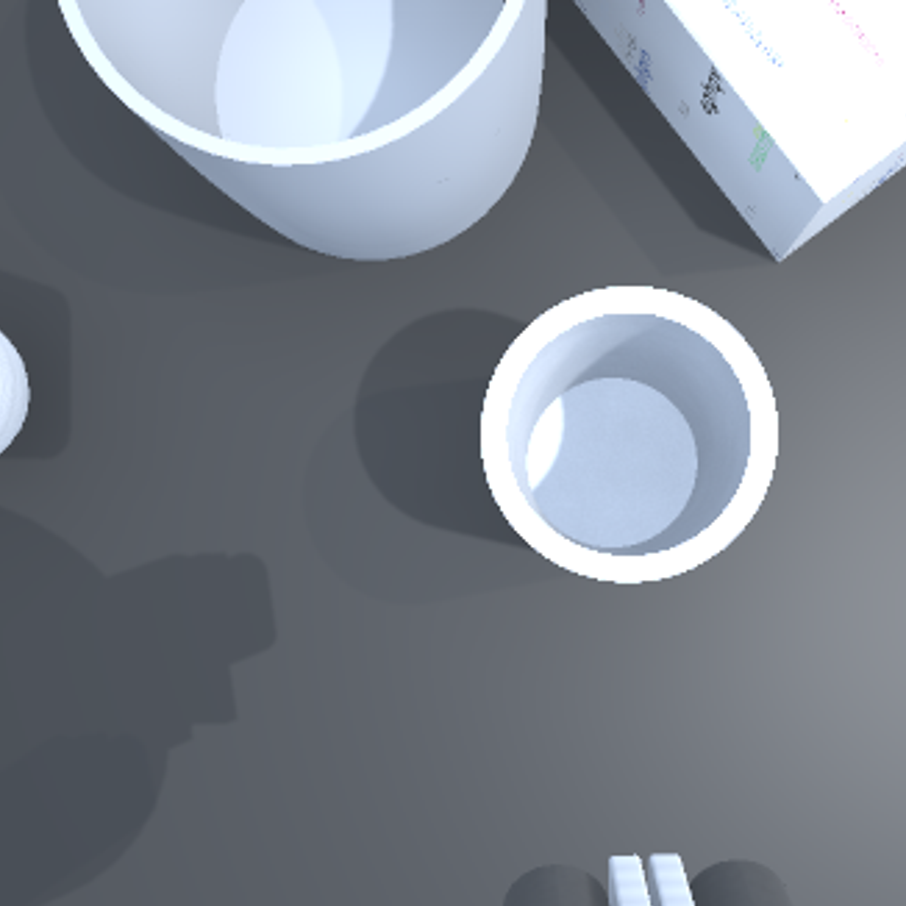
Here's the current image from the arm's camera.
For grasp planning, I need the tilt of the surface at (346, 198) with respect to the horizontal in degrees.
89

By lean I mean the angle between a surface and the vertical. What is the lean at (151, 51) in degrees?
2

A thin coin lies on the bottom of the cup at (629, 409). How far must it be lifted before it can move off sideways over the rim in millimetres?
73

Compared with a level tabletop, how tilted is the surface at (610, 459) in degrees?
0

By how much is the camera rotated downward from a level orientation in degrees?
82

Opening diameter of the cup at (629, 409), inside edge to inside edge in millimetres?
42

